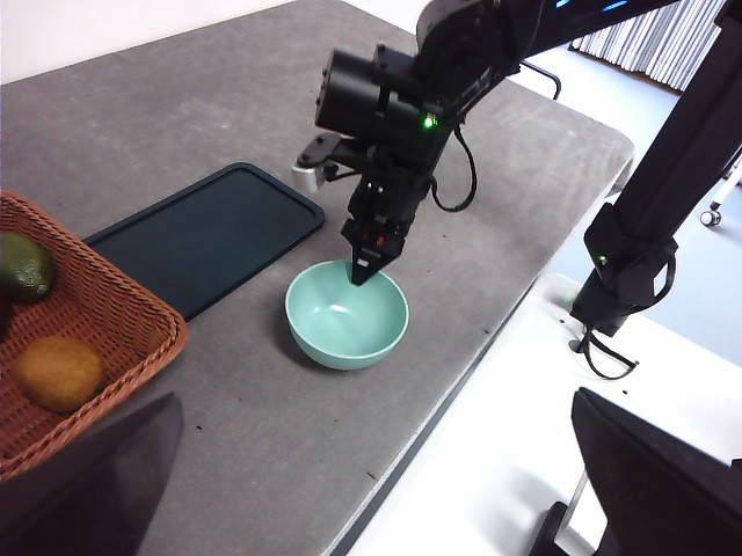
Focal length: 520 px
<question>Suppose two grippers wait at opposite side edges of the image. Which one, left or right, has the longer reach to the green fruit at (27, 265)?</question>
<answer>right</answer>
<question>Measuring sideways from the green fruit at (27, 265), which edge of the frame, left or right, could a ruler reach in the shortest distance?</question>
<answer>left</answer>
